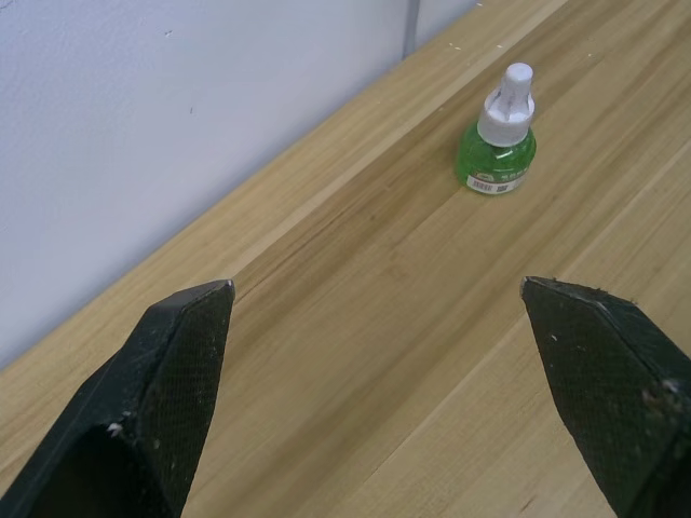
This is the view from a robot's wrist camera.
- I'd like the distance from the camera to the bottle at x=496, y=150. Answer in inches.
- 9.7 inches
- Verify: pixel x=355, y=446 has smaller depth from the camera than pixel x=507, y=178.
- yes
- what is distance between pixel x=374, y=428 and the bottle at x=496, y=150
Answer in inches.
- 6.8 inches
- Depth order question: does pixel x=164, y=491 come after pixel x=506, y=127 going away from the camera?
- no
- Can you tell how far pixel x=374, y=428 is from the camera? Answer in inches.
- 9.1 inches
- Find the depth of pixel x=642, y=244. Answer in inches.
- 9.9 inches
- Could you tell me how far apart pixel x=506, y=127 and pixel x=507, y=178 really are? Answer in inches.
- 1.7 inches
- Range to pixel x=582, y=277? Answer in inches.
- 9.8 inches
